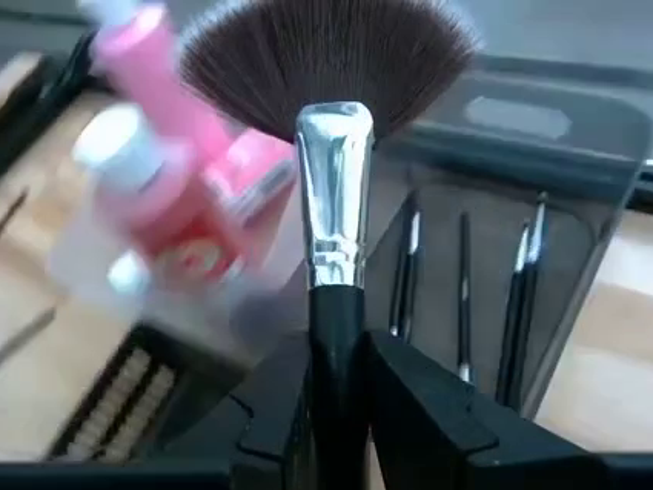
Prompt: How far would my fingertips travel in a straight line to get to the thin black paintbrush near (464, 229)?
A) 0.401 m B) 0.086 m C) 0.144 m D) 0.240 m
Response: D)

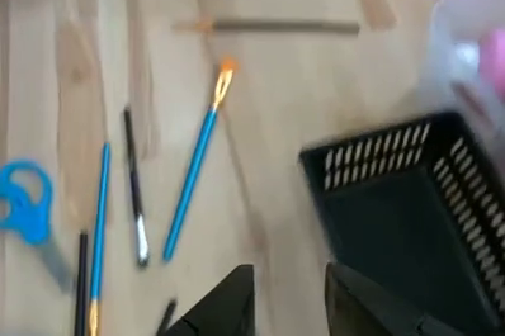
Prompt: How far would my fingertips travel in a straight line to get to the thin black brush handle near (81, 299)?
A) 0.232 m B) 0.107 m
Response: A)

